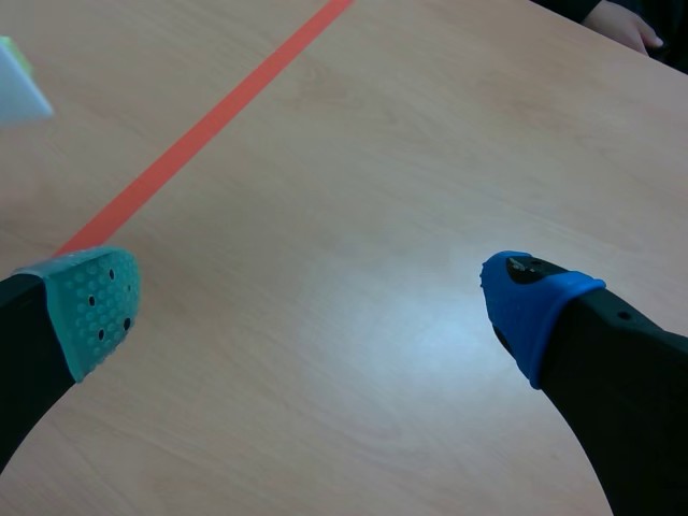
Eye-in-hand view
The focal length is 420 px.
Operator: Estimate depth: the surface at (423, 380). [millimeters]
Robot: 290 mm
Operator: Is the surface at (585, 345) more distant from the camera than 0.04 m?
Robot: yes
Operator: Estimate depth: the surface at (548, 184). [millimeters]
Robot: 388 mm
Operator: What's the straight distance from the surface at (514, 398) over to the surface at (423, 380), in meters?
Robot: 0.067 m
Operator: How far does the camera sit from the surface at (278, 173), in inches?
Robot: 13.8 in
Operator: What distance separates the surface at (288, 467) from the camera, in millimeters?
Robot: 254 mm
